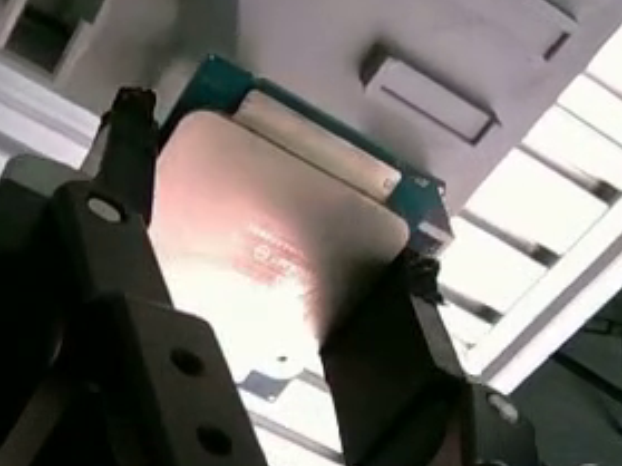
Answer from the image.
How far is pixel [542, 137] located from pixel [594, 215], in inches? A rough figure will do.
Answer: ~2 in
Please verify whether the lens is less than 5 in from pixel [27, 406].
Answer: yes
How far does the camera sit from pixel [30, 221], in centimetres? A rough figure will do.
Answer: ~11 cm
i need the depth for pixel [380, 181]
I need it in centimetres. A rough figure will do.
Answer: ~14 cm
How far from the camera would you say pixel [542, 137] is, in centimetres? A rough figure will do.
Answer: ~40 cm
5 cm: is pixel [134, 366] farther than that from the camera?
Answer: yes
